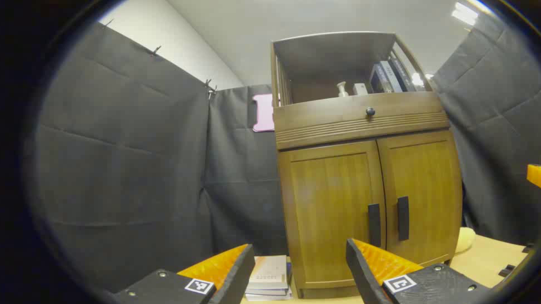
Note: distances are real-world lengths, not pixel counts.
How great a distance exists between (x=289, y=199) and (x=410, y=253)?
392 mm

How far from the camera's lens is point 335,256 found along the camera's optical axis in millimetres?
366

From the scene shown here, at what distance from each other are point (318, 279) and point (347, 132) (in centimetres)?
46.5

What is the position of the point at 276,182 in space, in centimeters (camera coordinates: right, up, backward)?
(3.2, -20.5, -103.0)

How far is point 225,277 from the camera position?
85 millimetres

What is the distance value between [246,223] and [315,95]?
0.91 metres

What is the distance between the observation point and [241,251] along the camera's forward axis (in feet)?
0.41

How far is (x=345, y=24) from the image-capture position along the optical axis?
1333 mm

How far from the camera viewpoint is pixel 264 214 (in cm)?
100.1

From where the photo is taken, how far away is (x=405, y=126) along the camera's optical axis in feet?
1.17

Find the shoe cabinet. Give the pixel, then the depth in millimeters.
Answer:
[367, 199], 365 millimeters

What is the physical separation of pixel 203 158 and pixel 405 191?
1.16 meters

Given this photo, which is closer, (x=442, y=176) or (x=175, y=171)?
(x=442, y=176)

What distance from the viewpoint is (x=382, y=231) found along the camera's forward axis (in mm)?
341

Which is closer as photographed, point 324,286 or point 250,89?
point 324,286

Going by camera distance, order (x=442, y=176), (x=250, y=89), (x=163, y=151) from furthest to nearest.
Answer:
(x=250, y=89)
(x=163, y=151)
(x=442, y=176)

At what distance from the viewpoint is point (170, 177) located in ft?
3.03

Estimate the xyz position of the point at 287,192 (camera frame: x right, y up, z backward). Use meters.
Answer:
(0.037, -0.106, -0.397)
